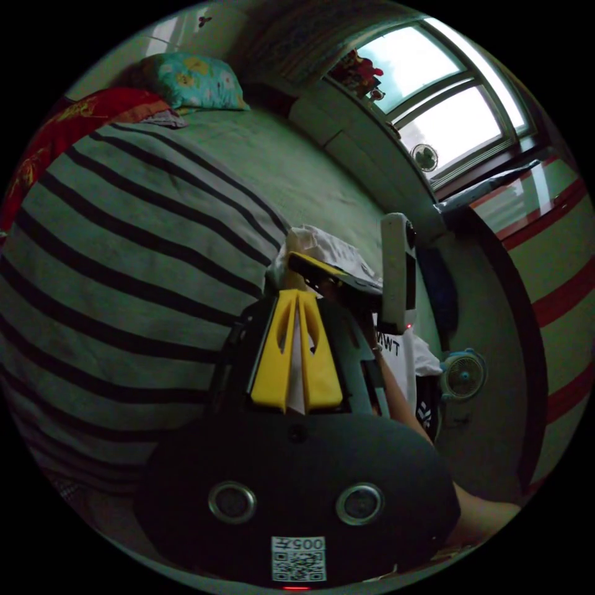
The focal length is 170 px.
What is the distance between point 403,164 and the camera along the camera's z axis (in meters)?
1.130

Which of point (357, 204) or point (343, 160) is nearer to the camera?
point (357, 204)

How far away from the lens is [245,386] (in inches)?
2.55

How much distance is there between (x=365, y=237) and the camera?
867 millimetres

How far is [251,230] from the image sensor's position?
0.726 ft

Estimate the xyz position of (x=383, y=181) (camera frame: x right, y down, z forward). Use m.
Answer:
(0.790, -1.171, 1.331)

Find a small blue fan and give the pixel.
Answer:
(463, 375)

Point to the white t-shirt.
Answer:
(322,243)

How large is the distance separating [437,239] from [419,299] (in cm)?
121.7

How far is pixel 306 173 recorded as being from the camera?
0.698 metres

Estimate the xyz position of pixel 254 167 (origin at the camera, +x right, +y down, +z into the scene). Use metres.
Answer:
(-0.159, -0.465, 0.476)

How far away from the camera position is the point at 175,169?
13.4 centimetres

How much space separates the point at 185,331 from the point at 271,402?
139 millimetres

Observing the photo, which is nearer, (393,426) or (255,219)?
(393,426)

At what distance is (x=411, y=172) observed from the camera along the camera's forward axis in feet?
3.836

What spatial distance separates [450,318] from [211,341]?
1.843 m

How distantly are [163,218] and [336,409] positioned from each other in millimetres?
211

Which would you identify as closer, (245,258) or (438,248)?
(245,258)

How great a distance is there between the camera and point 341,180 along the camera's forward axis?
3.316 feet
